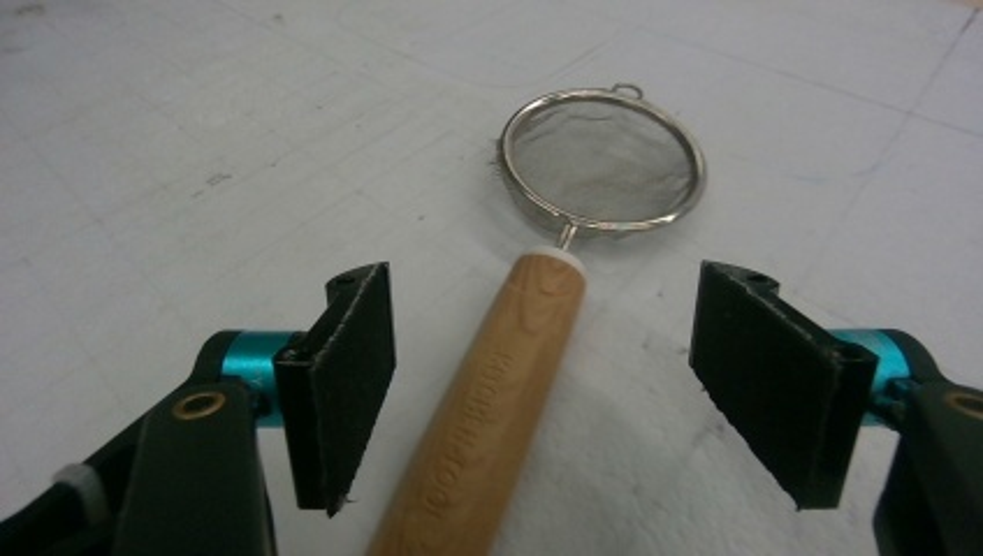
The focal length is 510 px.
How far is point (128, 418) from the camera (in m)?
0.128
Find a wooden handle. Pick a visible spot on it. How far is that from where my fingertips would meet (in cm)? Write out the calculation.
Where the fingertips would meet: pixel (530, 306), depth ≈ 11.2 cm
Wooden handle: pixel (448, 503), depth ≈ 10.2 cm
Ahead = object depth - fingertip depth = 10.2 - 11.2 = -1.0 cm
Right of the fingertips ≈ -1.7 cm
Down from the fingertips ≈ 4.0 cm
Straight-line distance = √(ahead² + right² + down²) = √((-1.0)² + (-1.7)² + 4.0²) = 4.5 cm
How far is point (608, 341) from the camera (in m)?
0.138
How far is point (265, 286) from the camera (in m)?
0.155
